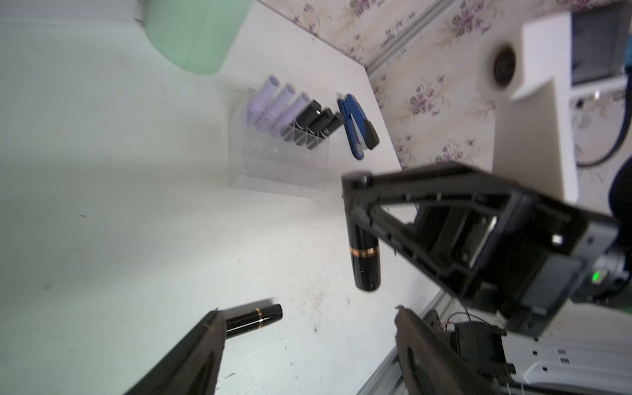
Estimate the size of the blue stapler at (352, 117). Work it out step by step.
True size ~ 13.5 cm
Endpoints: (343, 98), (366, 148)
Apparent size = sqrt((366 - 343)**2 + (148 - 98)**2) = 55 px
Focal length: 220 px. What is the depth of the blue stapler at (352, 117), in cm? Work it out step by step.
Depth = focal length * true size / apparent size = 220 * 13.5 / 55 = 54.0 cm
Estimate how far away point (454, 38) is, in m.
0.668
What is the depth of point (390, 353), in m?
0.401
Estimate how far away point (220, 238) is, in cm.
26.5
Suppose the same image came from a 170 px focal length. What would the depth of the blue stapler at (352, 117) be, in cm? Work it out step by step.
Depth = focal length * true size / apparent size = 170 * 13.5 / 55 = 41.7 cm
